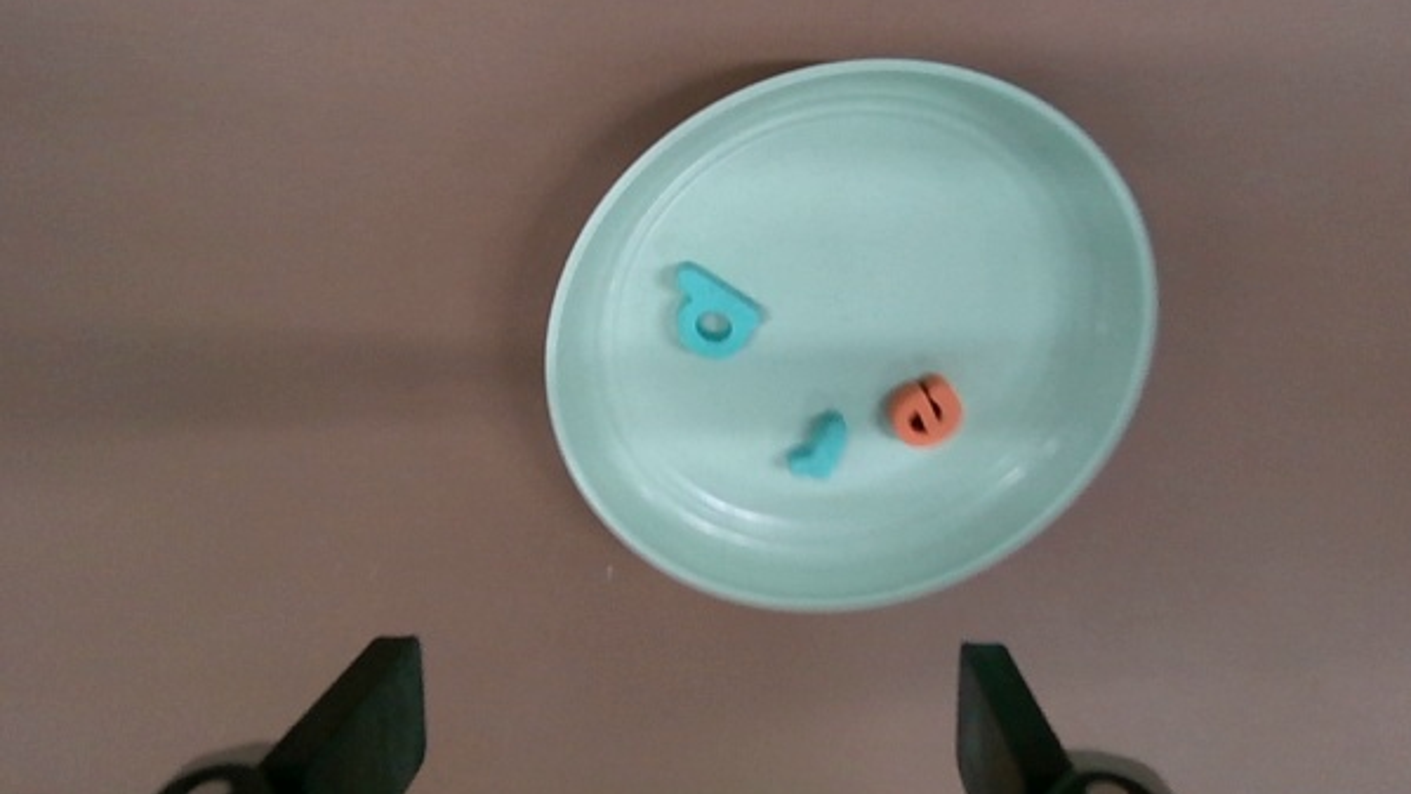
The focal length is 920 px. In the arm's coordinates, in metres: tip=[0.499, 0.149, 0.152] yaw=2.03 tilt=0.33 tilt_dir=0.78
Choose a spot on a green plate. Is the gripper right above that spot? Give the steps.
Green plate: at (1037, 234)
Where the gripper would land: (672, 326)
Error right in the picture ≈ 0.122 m
Error up in the picture ≈ 0.024 m
Picture right, in the arm's axes = (cos(yaw), sin(yaw)) = (cos(2.03), sin(2.03)) = (-0.443, 0.896)
Picture up, in the arm's axes = (-sin(yaw), cos(yaw)) = (-0.896, -0.443)
Move = error right · picture right + error up · picture up = 0.122 · (-0.443, 0.896) + 0.024 · (-0.896, -0.443) = (-0.076, 0.099) m
Goal = tip + move = (0.499, 0.149) + (-0.076, 0.099) = (0.423, 0.248) m
Length of the move = √((-0.076)² + 0.099²) = 0.125 m
Lined up (within 0.02 m)? 0.125 ≥ 0.02, so no
